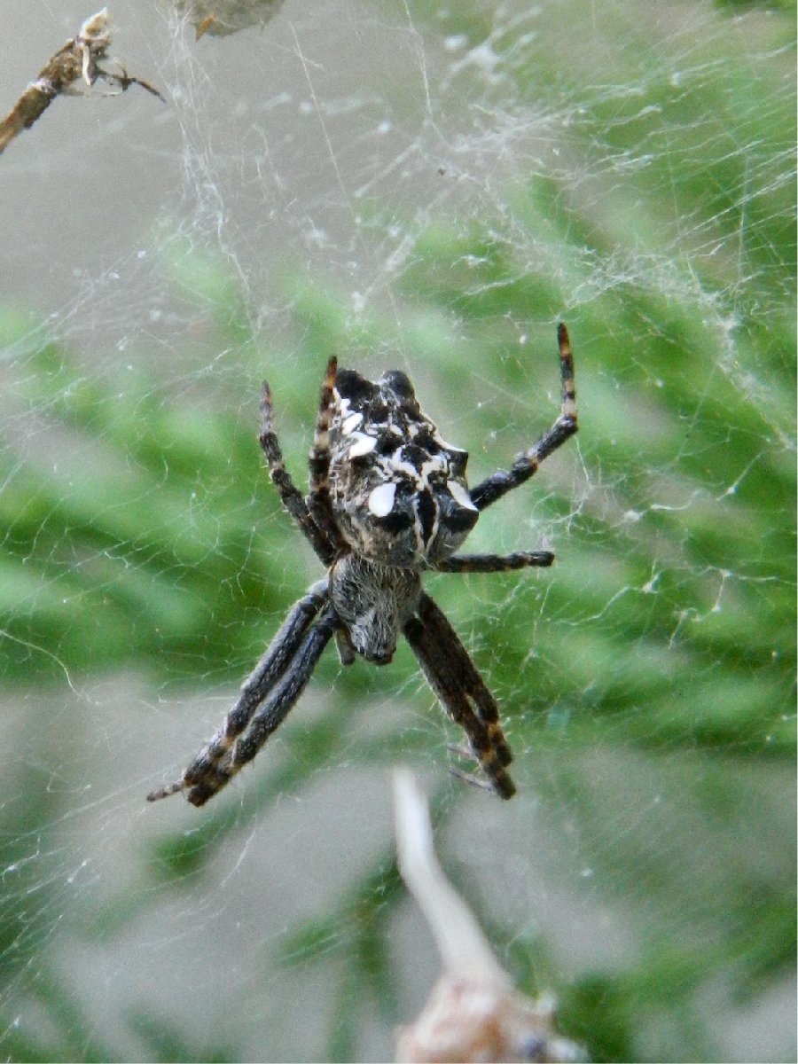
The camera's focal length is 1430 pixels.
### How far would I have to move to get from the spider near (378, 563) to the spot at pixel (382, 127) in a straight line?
Around 30mm.

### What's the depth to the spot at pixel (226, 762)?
60mm or so.

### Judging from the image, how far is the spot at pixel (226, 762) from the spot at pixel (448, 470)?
Around 16mm, point to point.

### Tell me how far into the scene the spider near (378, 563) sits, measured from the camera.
57mm.

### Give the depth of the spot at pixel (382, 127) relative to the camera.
About 77mm.

